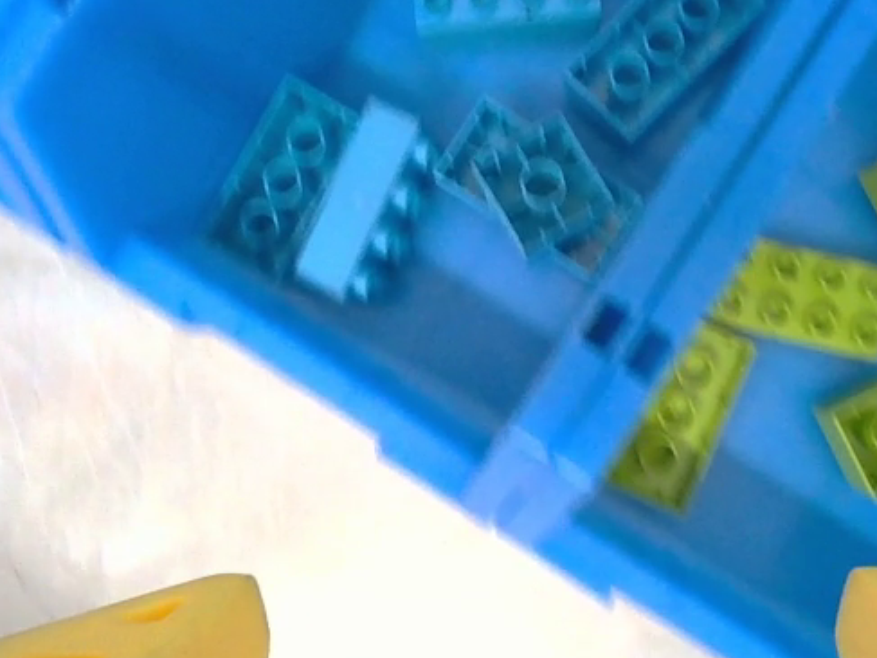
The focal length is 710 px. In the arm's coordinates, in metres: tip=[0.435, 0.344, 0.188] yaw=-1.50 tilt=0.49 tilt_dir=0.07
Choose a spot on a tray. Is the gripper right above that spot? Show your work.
Tray: at (514, 467)
Spot straight below the gripper: (547, 504)
Offset right in the image ≈ -0.007 m
Offset up in the image ≈ 0.009 m
Image right, in the arm's axes = (cos(yaw), sin(yaw)) = (cos(-1.50), sin(-1.50)) = (0.071, -0.997)
Image up, in the arm's axes = (-sin(yaw), cos(yaw)) = (0.997, 0.071)
Move = offset right * image right + offset up * image up = -0.007 * (0.071, -0.997) + 0.009 * (0.997, 0.071) = (0.008, 0.008) m
Target = tip + move = (0.435, 0.344) + (0.008, 0.008) = (0.443, 0.352) m
Distance to move = sqrt(0.008^2 + 0.008^2) = 0.011 m
Lined up (within 0.02 m)? 0.011 < 0.02, so yes
